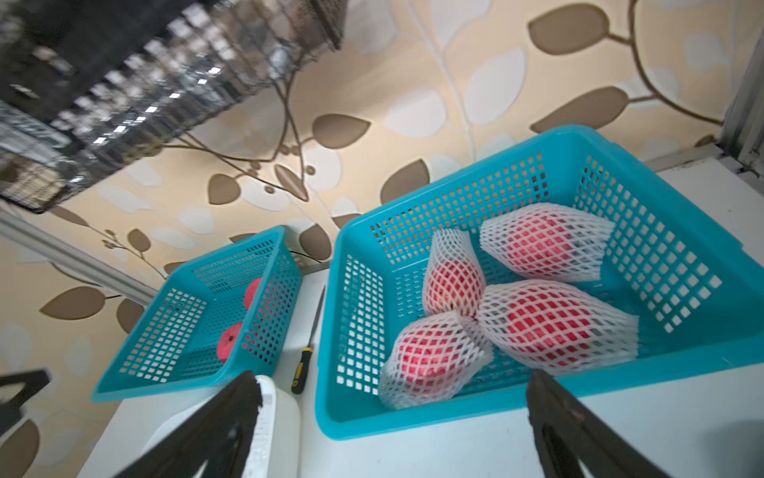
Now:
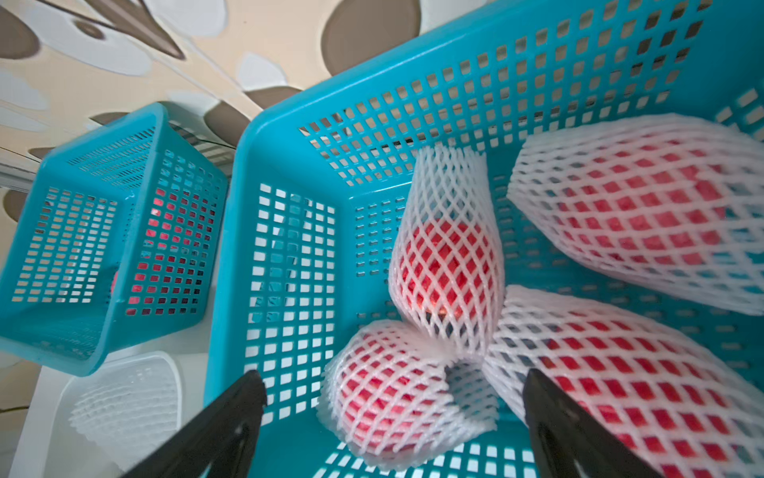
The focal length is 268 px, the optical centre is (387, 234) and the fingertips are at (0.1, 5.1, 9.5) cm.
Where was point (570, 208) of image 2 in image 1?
[512, 247]
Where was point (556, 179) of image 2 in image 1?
[505, 234]
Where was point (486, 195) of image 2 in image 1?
[471, 249]
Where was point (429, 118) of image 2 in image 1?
[436, 219]
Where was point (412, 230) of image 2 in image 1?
[436, 267]
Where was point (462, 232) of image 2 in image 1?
[464, 264]
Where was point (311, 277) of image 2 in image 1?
[371, 314]
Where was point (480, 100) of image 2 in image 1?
[461, 208]
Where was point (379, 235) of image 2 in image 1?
[411, 291]
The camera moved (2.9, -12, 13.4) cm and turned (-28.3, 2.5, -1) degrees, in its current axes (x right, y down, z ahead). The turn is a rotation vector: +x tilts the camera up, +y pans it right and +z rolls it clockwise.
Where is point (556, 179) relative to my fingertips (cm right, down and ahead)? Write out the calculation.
In image 1: (505, 234)
Lens distortion: small
Corrected for the turn = (505, 234) rotated by (28.3, -2.5, 1) degrees = (507, 94)
Parallax in y = 94 − 179 = -85 px
Pixels from centre = 94 − 234 = -140 px
Depth = (focal length × move down − pixels from centre × move ahead) / parallax = (268 × (-12) − (-140) × 13.4) / (-85) = (-3216 − (-1876)) / (-85) = -1340 / (-85) = 15.8 cm
Right of the camera ≈ 9.9 cm
Down from the camera ≈ -3.0 cm
From the fingertips = (right, down, depth) − fingertips = (9.9, -3.0, 15.8) − (0.1, 5.1, 9.5) = (9.8, -8.1, 6.3) cm
Between the fingers? no
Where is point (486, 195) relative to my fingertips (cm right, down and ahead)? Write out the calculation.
In image 1: (471, 249)
Lens distortion: small
Corrected for the turn = (471, 249) rotated by (28.3, -2.5, 1) degrees = (467, 111)
Parallax in y = 111 − 195 = -84 px
Pixels from centre = 111 − 234 = -123 px
Depth = (focal length × move down − pixels from centre × move ahead) / parallax = (268 × (-12) − (-123) × 13.4) / (-84) = (-3216 − (-1648.2)) / (-84) = -1567.8 / (-84) = 18.7 cm
Right of the camera ≈ 6.8 cm
Down from the camera ≈ -2.5 cm
From the fingertips = (right, down, depth) − fingertips = (6.8, -2.5, 18.7) − (0.1, 5.1, 9.5) = (6.7, -7.6, 9.2) cm
Between the fingers? no
